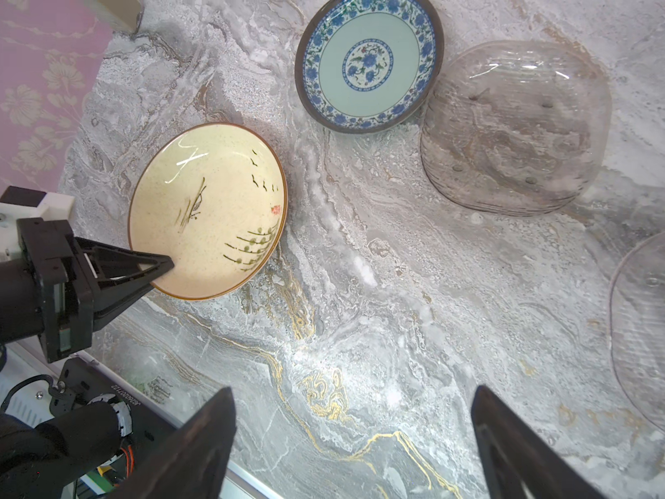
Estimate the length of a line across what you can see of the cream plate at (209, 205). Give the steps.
True size ≈ 17.3 cm
Edge pixels: (168, 143), (250, 278)
Size in pixels = sqrt((250 - 168)^2 + (278 - 143)^2) = 158 px
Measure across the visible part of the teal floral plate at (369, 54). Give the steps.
True size ≈ 14.9 cm
Edge pixels: (296, 66), (440, 66)
Size in pixels = 440 - 296 = 144 px
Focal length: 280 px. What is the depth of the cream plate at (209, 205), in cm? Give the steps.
Distance = focal length * true size / size in pixels = 280 * 17.3 / 158 = 30.7 cm
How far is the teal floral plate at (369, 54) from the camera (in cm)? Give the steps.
Distance = focal length * true size / size in pixels = 280 * 14.9 / 144 = 29.0 cm
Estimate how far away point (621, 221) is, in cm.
23.1
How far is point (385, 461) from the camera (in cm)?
25.9
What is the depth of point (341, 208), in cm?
29.2
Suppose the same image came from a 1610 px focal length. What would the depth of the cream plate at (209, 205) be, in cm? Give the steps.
Distance = focal length * true size / size in pixels = 1610 * 17.3 / 158 = 176.3 cm
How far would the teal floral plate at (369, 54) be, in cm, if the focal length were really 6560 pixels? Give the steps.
Distance = focal length * true size / size in pixels = 6560 * 14.9 / 144 = 678.8 cm
